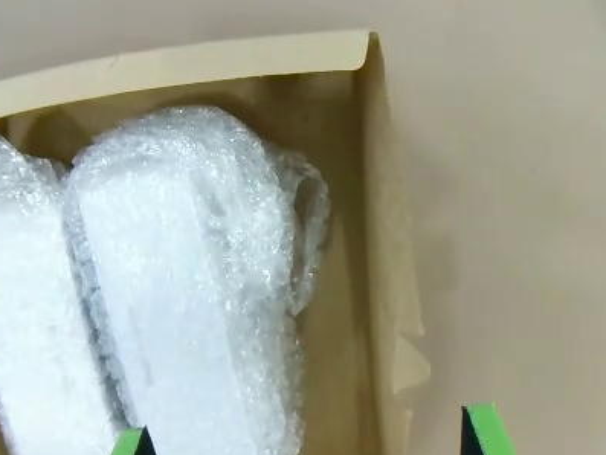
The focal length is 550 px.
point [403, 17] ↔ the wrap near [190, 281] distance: 6 inches
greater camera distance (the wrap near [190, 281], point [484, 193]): Point [484, 193]
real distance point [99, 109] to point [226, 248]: 5 inches
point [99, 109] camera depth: 10 inches
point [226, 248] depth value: 8 inches
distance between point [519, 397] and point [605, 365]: 2 inches
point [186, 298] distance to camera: 8 inches
